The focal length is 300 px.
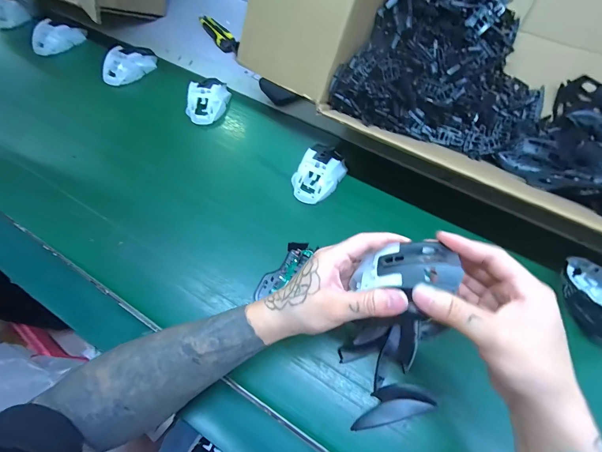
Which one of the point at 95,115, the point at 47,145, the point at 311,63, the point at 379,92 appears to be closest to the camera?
the point at 379,92

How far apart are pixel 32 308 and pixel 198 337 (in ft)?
3.636

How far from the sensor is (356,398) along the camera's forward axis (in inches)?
12.71

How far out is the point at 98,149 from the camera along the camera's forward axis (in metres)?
1.130

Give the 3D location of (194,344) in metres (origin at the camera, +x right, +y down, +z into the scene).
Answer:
(-0.097, 0.109, 0.270)

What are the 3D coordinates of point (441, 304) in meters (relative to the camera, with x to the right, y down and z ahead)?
(0.103, 0.057, 0.216)

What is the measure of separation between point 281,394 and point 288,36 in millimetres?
499

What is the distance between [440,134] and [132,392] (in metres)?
0.491

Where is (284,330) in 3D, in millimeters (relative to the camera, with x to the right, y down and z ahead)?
(-15, 92, 261)

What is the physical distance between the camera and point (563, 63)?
426 millimetres

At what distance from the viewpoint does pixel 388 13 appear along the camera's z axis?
39.5cm

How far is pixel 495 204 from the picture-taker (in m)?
0.465

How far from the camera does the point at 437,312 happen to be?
0.709 ft

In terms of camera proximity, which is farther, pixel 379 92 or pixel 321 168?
pixel 321 168

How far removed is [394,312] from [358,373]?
14.3 centimetres

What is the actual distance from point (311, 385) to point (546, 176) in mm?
395

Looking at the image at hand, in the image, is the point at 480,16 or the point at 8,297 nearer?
the point at 480,16

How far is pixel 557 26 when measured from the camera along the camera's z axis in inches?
16.29

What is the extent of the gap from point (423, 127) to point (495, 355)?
0.314 meters

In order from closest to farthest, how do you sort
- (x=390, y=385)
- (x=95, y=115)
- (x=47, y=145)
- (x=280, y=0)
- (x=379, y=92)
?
(x=390, y=385)
(x=379, y=92)
(x=280, y=0)
(x=47, y=145)
(x=95, y=115)

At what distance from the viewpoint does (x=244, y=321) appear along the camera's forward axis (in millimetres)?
269

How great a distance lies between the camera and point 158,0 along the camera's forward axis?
2.218 ft
